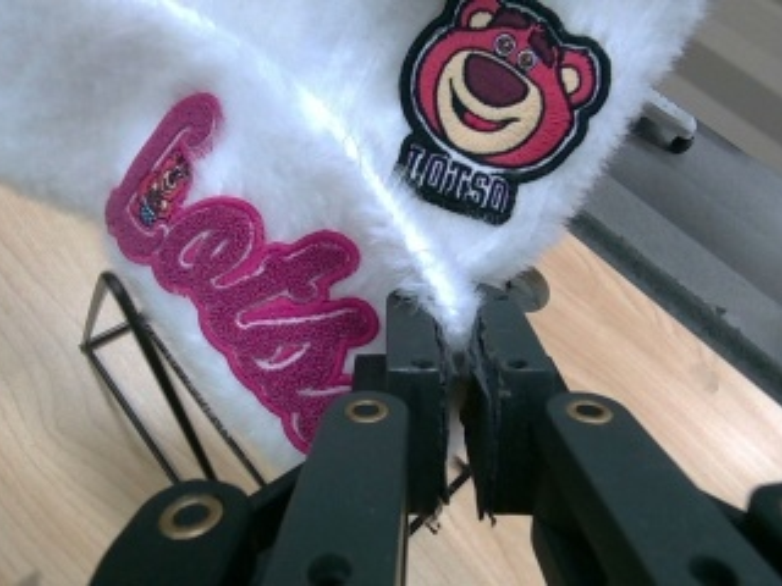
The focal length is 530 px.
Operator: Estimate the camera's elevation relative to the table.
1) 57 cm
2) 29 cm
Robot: 2
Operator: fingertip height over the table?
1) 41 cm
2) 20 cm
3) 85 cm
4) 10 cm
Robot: 2
